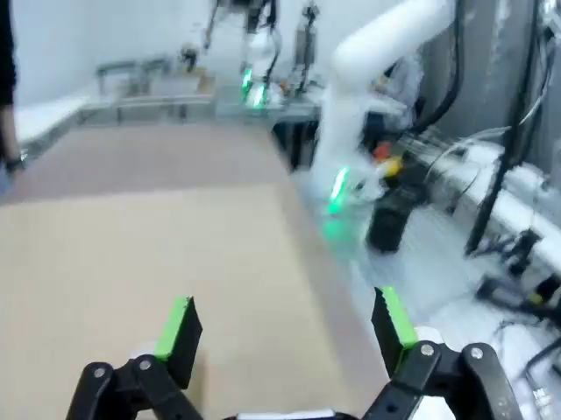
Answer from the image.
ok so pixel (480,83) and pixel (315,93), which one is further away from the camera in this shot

Pixel (480,83).

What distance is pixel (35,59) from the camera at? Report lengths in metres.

2.05 m.

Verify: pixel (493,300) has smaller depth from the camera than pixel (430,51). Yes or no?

Yes.

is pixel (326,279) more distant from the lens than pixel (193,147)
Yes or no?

No.

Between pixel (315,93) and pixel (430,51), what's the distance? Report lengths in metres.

1.84 m.

